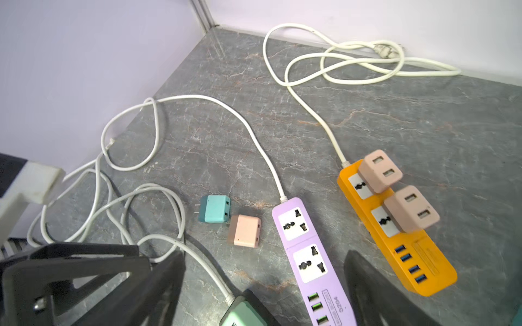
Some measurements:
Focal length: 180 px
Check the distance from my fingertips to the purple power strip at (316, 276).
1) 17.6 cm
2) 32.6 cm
1

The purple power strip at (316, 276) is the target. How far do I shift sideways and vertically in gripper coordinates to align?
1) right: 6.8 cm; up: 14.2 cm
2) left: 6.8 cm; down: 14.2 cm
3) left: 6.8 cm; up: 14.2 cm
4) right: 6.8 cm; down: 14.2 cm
4

